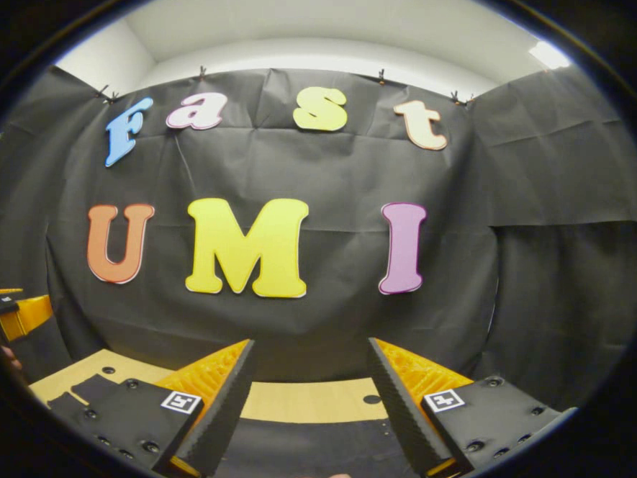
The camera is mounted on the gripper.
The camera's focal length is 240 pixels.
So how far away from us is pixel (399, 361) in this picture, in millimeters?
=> roughly 102 mm
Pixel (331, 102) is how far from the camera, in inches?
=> roughly 33 in
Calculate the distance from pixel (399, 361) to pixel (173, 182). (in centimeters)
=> roughly 86 cm
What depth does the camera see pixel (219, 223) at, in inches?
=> roughly 27 in
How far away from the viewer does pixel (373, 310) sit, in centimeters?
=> roughly 71 cm
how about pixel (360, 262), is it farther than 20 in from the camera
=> yep
